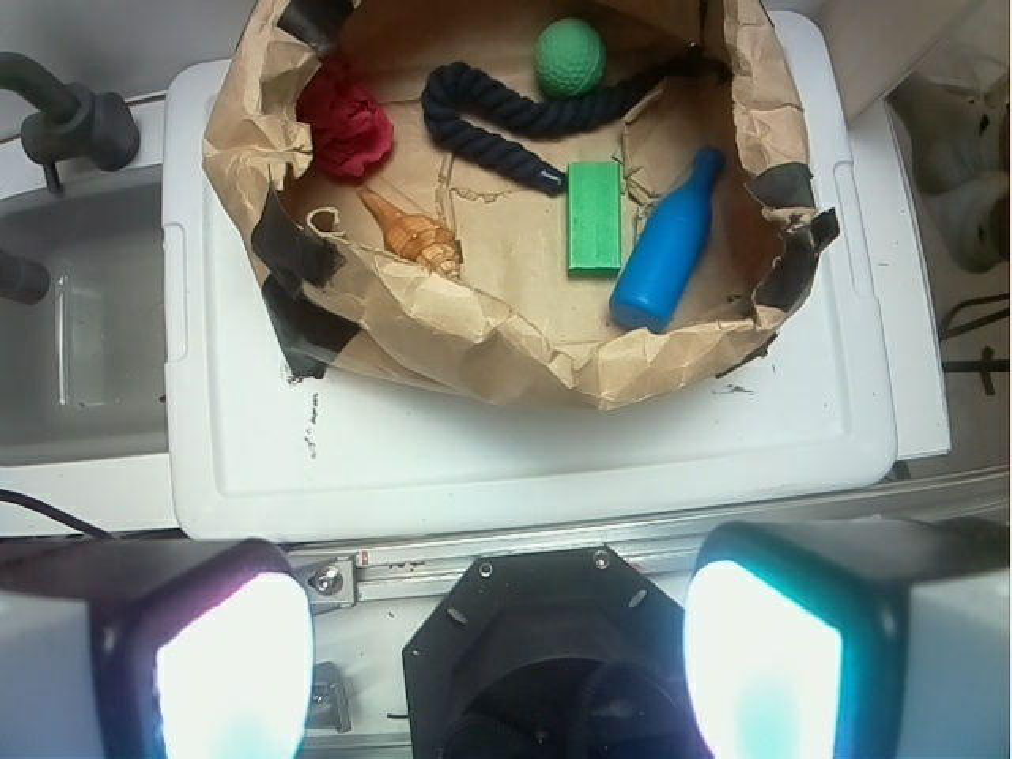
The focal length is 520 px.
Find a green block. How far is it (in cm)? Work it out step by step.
Location: (595, 182)
Edges: (594, 163), (594, 274)
Span in the image = 274 - 163 = 111 px
True span ~ 6.2 cm
Distance from the camera = focal length * true span / span in the image = 520 * 6.2 / 111 = 29.0 cm
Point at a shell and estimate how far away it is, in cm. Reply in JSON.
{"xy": [413, 236], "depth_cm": 26.6}
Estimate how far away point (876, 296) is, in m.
0.287
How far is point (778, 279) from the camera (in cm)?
17.2
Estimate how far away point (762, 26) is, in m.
0.191
